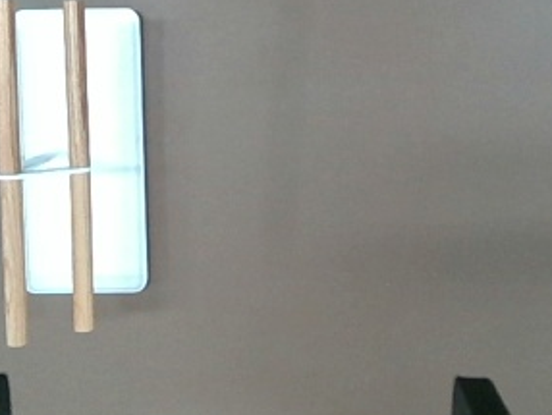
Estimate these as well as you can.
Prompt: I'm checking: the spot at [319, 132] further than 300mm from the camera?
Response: yes

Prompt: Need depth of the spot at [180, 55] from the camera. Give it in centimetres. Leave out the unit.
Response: 62.8

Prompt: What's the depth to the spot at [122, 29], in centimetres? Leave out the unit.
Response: 60.9

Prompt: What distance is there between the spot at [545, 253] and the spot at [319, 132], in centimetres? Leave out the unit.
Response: 22.6

